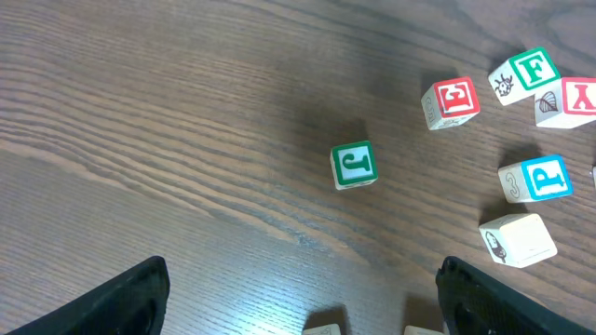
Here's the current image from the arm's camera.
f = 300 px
Query: If someone named the wrong side of the cube at [520, 245] for the green block at [352, 156] from the camera's view, which side would a correction say: right or left?
a. right
b. left
Result: b
Query: If this image were a map with north pointing up, which of the green block at [352, 156] or the cube at [520, 245] would lie further north?
a. the cube
b. the green block
Result: b
Query: If the arm is centered on the pale block at [565, 98] and needs to be centered on the green block at [352, 156], does it move left or right in the camera view?
a. right
b. left
Result: b
Query: If you stood where the camera is, facing the same way, which way, left or right, would you turn your head to look straight at the pale block at [565, 98]?
a. right
b. left
Result: a
Query: After mirroring the image top-to-bottom, on which side of the gripper, right or left, would the cube at [520, 245] sit?
a. left
b. right
Result: b
